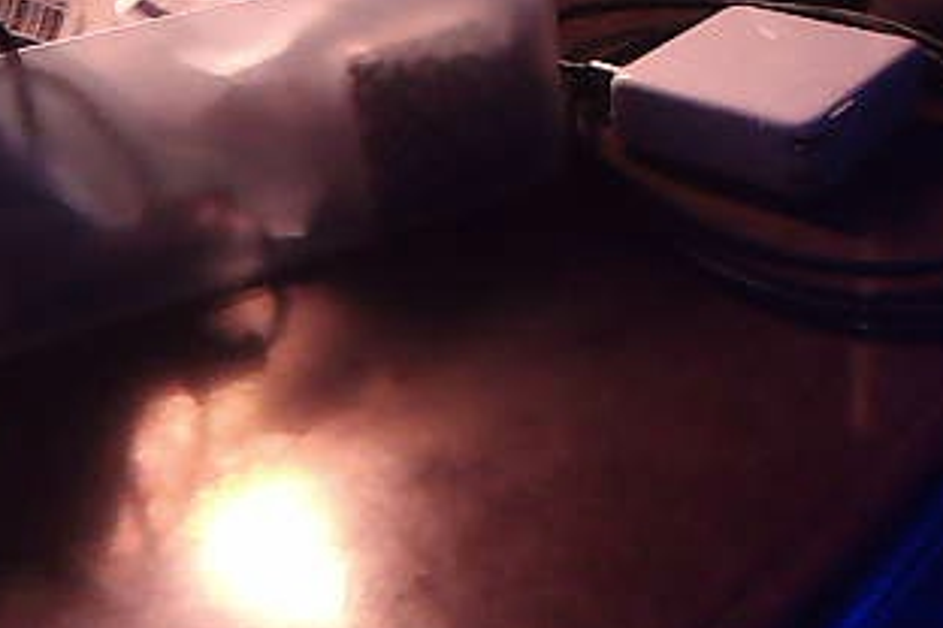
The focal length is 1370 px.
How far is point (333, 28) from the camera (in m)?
0.386
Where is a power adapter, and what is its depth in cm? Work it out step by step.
Position in the image: (766, 98)
Edges: (620, 70), (892, 129)
Apparent span = √((892 - 620)² + (129 - 70)²) = 278 px
Physical span ≈ 9.0 cm
Depth = focal length · physical span / apparent span = 1370 · 9.0 / 278 = 44.4 cm
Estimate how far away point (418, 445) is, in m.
0.334
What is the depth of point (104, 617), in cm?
29.1
